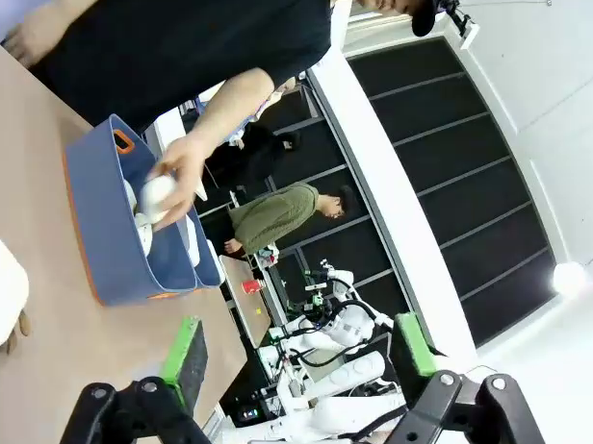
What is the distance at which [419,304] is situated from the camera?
5.110 metres

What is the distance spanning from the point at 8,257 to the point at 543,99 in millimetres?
6004

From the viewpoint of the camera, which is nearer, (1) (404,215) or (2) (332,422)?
(2) (332,422)

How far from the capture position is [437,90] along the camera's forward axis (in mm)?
5564

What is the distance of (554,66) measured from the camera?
3672 millimetres

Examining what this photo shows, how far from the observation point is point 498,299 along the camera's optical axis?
513.9 cm

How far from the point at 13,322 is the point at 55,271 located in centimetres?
14.2

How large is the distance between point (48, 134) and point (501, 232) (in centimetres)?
620.4

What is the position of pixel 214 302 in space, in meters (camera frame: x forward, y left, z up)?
(0.977, 0.239, -0.232)

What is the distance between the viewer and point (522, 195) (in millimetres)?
5337

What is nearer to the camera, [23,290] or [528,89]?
[23,290]

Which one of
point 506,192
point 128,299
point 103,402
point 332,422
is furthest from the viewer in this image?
point 506,192

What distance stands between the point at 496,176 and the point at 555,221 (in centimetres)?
138.5

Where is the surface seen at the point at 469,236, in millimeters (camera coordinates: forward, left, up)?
(5260, -2837, -237)

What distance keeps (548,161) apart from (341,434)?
226.57 inches

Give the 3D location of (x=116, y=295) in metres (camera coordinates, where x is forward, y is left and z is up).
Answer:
(0.406, 0.235, -0.095)

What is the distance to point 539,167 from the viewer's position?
4.904 metres

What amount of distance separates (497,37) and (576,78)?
5.308ft

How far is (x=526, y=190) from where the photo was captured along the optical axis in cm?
534.9

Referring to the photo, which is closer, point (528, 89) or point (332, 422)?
point (332, 422)

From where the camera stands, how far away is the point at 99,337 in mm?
370

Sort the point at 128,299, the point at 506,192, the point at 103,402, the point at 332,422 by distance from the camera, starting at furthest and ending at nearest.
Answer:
the point at 506,192 > the point at 332,422 > the point at 128,299 > the point at 103,402

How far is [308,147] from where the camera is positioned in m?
5.753
